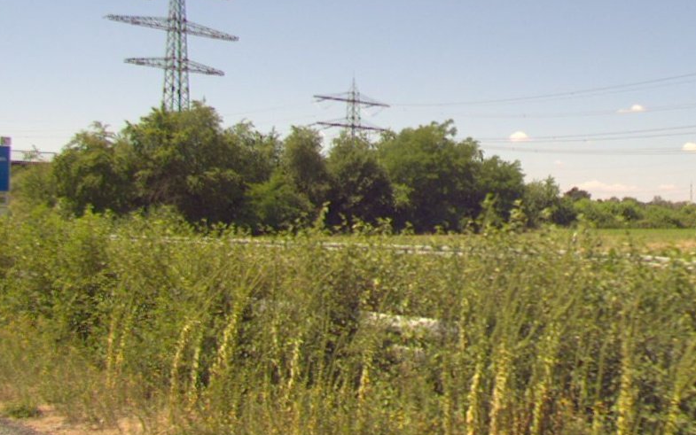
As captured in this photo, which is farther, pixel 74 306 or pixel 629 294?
pixel 74 306

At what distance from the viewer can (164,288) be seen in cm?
810

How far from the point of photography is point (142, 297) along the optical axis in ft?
27.5

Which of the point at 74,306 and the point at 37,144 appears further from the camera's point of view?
the point at 37,144

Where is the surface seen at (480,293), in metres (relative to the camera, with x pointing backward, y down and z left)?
(-5.68, 0.48, -0.87)

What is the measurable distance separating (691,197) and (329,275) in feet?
8.81

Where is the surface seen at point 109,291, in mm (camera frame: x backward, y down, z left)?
(-8338, 621, 2032)

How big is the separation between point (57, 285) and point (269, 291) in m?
2.89

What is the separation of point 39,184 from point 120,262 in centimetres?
7791

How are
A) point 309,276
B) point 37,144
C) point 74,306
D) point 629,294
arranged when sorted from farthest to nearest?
point 37,144, point 74,306, point 309,276, point 629,294

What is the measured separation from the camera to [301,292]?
7.09 metres

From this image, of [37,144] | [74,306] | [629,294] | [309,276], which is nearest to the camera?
[629,294]

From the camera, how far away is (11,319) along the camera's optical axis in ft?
33.3

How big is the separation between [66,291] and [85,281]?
71cm

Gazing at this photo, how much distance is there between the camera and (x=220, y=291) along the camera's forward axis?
7287 mm

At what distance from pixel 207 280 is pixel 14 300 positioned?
4.00 m

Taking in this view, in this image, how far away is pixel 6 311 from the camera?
1019 centimetres

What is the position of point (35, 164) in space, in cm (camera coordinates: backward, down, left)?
(-8337, -457, 2644)

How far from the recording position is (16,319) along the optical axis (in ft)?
33.3

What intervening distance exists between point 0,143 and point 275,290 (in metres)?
75.4

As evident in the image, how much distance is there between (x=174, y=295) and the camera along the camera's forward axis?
776cm

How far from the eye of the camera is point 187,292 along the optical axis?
7.65 m
